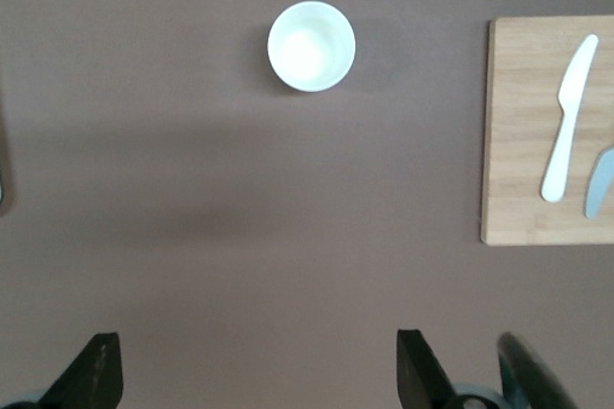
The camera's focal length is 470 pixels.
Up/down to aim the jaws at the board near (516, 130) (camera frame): Up
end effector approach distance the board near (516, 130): 32.7 cm
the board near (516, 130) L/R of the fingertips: Right
